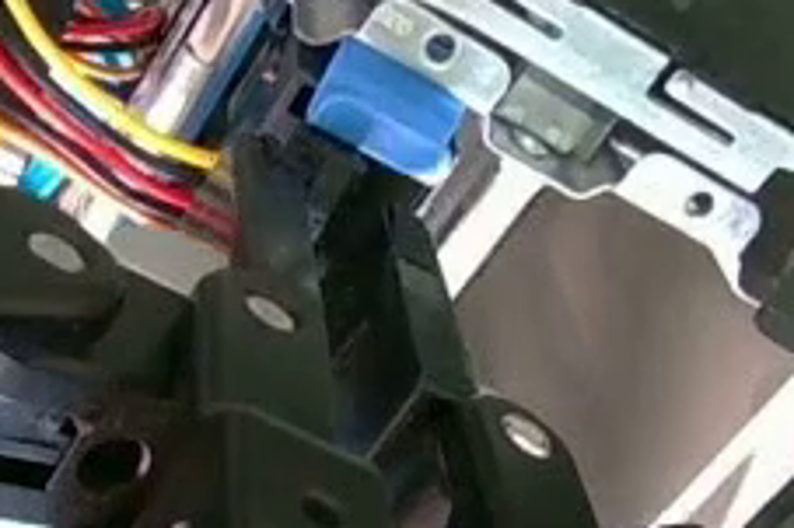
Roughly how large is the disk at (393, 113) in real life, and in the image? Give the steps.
Real span ≈ 1.7 cm
Opposite edges: (321, 77), (455, 144)
Span in pixels = √((455 - 321)² + (144 - 77)²) = 150 px
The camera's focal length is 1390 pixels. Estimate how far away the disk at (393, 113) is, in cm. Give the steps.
Distance from the camera = focal length · real span / span in pixels = 1390 · 1.7 / 150 = 15.8 cm
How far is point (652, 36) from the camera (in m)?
0.134
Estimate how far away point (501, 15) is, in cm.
13.9
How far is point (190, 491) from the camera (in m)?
0.097
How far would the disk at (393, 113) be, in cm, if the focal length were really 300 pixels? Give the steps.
Distance from the camera = focal length · real span / span in pixels = 300 · 1.7 / 150 = 3.4 cm
